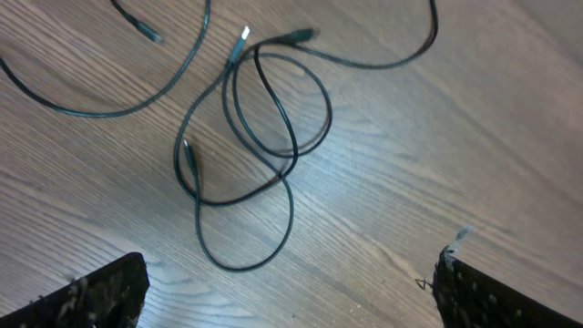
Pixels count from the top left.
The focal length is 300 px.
### is the camera less than 80 cm away from the spot at pixel 411,74
Yes.

### Compute the depth of the spot at pixel 242,61 in camera coordinates. A rough figure will do. Reply in plain English.
From where the picture was taken, the spot at pixel 242,61 is about 35 cm away.

### From the camera, how far is the spot at pixel 272,108? A rough figure will do. Reply in plain English.
The estimated depth of the spot at pixel 272,108 from the camera is 35 cm.

### How far away from the viewer does the spot at pixel 292,117 sit? A rough figure will do. Reply in plain English.
In camera coordinates, the spot at pixel 292,117 has a depth of 36 cm.

